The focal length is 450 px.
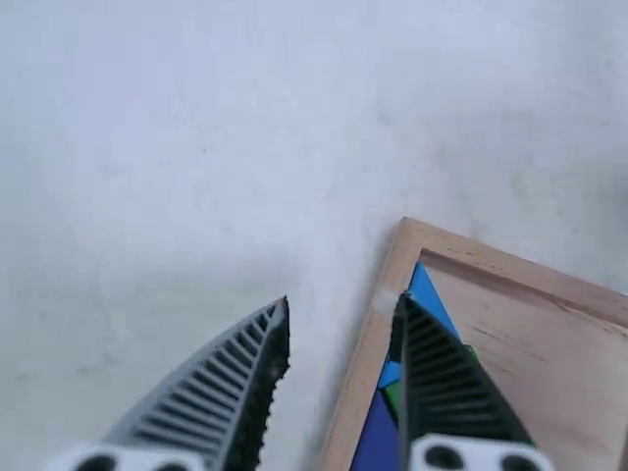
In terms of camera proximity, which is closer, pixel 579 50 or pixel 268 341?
pixel 268 341

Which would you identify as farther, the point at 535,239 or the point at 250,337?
the point at 535,239

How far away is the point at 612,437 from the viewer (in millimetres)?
152

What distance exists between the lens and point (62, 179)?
0.507 ft

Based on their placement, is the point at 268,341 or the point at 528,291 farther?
the point at 528,291

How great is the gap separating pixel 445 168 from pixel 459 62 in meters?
0.042

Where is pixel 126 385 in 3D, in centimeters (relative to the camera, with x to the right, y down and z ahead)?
(-5.8, 5.1, 14.7)

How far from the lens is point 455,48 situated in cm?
17.0

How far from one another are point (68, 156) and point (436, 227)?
0.130 meters

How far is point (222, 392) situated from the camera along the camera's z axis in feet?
0.308

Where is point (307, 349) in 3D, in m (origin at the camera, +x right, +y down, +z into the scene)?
(0.001, 0.041, 0.152)

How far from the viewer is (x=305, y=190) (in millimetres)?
159

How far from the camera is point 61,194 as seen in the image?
0.154 meters

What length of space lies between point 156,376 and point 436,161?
123mm

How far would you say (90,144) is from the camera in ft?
0.514

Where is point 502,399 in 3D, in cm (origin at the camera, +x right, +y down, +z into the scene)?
(4.1, 3.5, 9.2)

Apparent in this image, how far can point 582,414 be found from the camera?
0.501ft

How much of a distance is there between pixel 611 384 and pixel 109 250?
17.9cm

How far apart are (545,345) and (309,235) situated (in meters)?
0.090

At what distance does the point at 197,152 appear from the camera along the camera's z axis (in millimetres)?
159

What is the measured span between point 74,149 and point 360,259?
0.351 feet
